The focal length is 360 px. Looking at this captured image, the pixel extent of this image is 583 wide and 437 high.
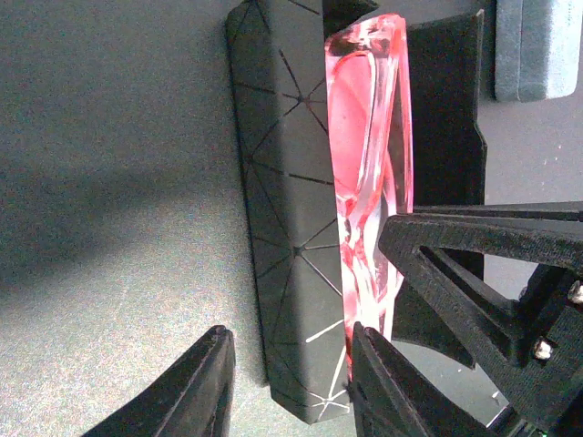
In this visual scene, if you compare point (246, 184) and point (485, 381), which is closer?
point (246, 184)

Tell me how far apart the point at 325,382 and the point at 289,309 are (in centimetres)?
3.4

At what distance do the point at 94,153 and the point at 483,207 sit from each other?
139 mm

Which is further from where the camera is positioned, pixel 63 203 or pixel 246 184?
pixel 246 184

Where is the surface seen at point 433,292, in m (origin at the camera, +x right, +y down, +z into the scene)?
(0.052, 0.026, 0.131)

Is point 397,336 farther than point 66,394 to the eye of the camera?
Yes

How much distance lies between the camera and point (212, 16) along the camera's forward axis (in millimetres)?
127

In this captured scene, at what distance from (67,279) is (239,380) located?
83 millimetres

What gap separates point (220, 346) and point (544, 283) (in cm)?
12.2

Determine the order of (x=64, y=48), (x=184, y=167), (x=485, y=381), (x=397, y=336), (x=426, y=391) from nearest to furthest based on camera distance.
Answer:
(x=426, y=391)
(x=64, y=48)
(x=184, y=167)
(x=397, y=336)
(x=485, y=381)

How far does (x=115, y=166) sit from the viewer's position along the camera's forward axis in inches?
4.51

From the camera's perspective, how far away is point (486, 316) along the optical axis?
0.128 meters

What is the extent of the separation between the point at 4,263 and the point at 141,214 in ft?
0.131

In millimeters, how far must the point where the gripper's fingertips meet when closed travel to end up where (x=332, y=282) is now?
44

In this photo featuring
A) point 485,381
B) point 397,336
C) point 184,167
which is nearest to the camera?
point 184,167

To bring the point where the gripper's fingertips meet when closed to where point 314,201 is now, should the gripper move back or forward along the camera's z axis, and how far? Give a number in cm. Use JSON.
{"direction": "forward", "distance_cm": 3.3}

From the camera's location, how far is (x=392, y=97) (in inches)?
5.08

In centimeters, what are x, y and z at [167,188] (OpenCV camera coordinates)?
(-4.4, -1.1, 12.6)

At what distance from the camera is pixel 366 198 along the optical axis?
0.449 feet

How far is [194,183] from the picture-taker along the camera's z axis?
0.433ft

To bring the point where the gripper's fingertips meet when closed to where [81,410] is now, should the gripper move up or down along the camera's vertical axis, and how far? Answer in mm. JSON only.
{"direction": "down", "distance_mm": 30}

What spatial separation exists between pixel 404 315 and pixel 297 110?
0.393ft

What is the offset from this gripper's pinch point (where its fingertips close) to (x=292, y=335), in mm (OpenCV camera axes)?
(-1, 11, 43)

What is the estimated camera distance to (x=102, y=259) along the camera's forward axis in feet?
0.381

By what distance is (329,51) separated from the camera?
12.7 cm

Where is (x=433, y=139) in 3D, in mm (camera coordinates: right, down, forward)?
(63, -37, 160)

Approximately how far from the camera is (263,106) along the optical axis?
0.124 metres
